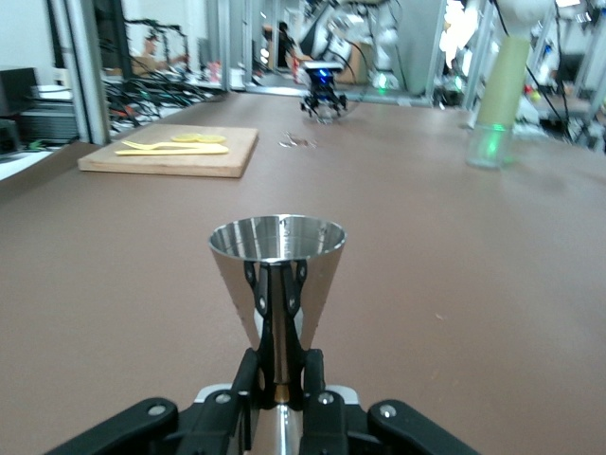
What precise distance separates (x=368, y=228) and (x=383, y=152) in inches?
16.77

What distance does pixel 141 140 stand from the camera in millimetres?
671

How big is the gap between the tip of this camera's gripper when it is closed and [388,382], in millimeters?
85

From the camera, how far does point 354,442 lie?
0.11 m

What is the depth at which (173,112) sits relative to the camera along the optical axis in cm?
112.1

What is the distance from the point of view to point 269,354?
12.7 centimetres

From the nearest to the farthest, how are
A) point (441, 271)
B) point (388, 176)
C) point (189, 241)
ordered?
point (441, 271) < point (189, 241) < point (388, 176)

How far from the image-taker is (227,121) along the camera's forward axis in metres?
1.02

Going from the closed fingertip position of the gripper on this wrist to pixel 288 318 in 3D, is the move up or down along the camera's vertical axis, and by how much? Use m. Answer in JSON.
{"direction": "up", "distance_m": 0.034}

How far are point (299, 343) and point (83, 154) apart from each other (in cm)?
61.8

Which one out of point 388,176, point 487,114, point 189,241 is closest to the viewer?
point 189,241

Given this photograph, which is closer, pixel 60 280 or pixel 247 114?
pixel 60 280

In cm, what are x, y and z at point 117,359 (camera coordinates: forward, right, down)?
(21.9, -11.4, 7.7)

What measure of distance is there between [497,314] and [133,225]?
1.177 feet

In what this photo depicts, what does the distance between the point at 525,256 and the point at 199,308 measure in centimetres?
33.0

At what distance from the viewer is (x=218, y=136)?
2.451 ft

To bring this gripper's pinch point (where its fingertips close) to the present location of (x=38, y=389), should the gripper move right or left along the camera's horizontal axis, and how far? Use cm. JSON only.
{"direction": "left", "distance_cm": 13.5}

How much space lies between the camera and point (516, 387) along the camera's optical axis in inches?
8.67

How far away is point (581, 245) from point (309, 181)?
1.179 ft

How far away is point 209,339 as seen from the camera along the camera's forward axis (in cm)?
24.1

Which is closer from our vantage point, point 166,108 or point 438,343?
point 438,343

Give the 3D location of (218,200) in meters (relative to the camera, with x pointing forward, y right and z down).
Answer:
(0.471, -0.113, -0.040)

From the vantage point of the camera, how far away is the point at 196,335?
0.24 meters

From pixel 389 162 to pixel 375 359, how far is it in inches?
21.21

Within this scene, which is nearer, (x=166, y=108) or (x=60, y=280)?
(x=60, y=280)

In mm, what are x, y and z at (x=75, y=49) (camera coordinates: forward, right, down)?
(584, -371, -292)

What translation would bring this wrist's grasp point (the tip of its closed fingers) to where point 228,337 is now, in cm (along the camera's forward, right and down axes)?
(8.0, -4.1, 0.8)
